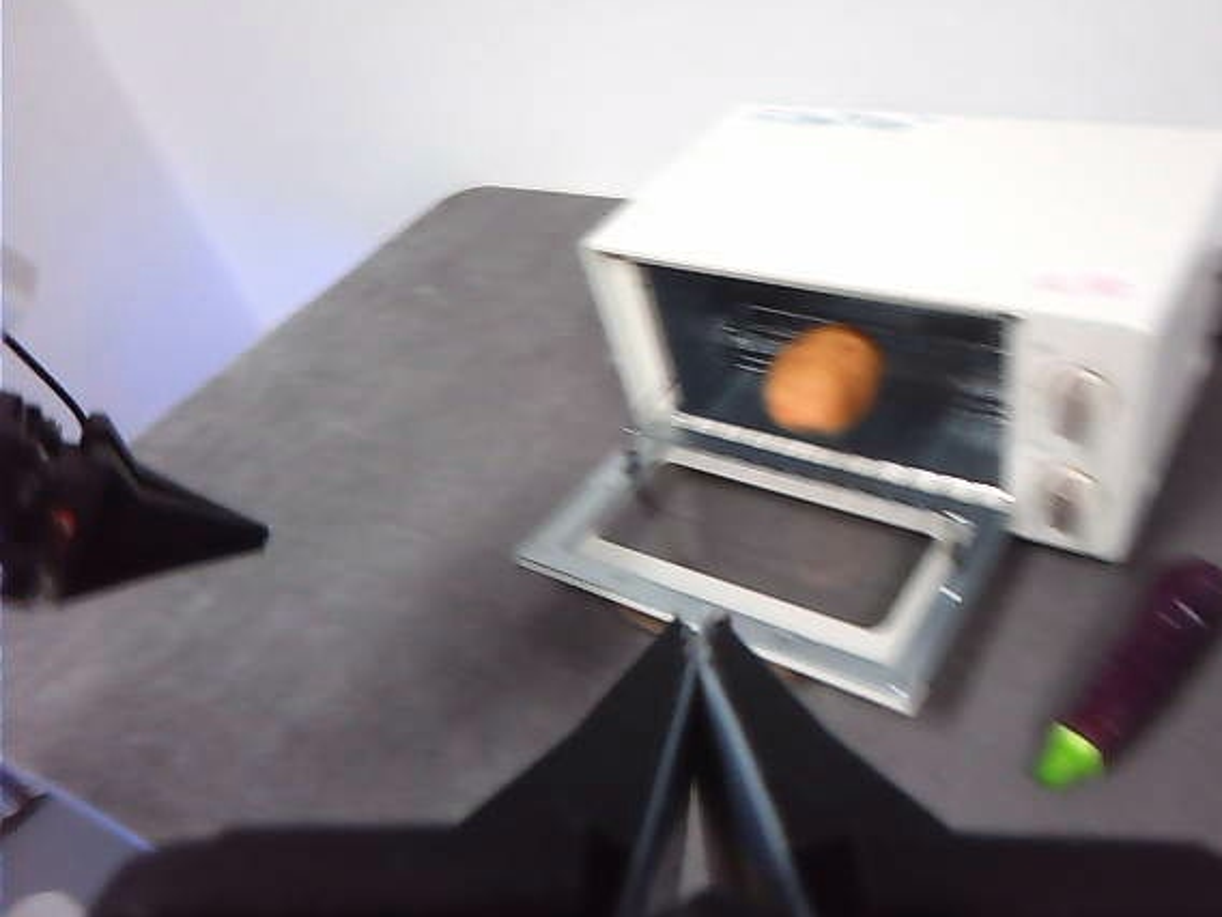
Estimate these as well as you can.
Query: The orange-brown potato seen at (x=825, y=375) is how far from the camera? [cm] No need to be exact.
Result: 61 cm, roughly.
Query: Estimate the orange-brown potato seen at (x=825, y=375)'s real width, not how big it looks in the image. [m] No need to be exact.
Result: Somewhere near 0.07 m.
